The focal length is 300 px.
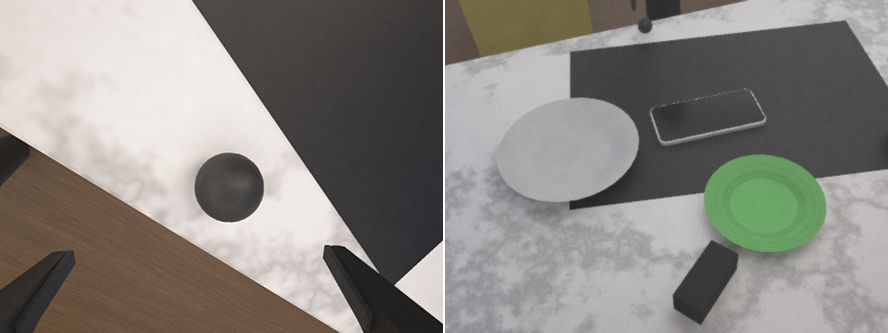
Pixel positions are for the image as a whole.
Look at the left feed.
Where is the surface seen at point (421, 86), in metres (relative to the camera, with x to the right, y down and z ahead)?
(0.094, -0.037, 0.144)

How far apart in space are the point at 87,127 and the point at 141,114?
0.061ft

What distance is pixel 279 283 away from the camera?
15.6 centimetres

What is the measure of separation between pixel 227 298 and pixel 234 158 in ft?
4.360

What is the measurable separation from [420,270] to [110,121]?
0.651 ft

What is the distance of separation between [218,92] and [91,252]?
1.094 meters

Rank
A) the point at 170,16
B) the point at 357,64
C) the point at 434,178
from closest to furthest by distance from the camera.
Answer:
the point at 170,16 < the point at 357,64 < the point at 434,178

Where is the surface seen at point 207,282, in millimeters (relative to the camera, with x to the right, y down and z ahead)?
(-58, 476, 1250)

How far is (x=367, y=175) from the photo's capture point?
0.494 ft

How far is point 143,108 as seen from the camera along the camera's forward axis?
109 mm

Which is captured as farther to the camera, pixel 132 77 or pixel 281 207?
pixel 281 207

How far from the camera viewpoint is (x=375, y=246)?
6.62 inches

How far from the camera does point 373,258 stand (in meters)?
0.171

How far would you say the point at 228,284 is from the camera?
128.7 cm

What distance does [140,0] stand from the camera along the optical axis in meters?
0.099

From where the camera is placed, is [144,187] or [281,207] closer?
[144,187]

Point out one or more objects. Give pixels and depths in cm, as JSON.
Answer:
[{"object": "ball", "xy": [229, 187], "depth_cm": 10.2}]

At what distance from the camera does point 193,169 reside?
4.82 inches
